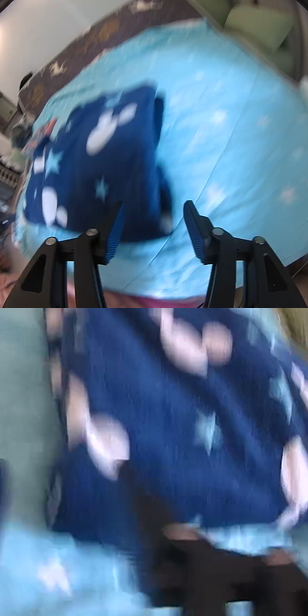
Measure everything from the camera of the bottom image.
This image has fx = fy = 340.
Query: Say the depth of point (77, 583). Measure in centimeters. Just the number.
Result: 21.5
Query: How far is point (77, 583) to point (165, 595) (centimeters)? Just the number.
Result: 15.1
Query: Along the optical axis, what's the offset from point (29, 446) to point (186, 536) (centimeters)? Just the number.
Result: -14.8
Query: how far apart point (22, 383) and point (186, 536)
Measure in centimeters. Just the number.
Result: 21.8
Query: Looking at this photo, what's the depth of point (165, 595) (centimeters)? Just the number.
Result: 8.1
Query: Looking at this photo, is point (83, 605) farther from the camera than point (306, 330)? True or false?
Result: False
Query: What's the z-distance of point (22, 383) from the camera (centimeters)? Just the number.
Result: 25.6
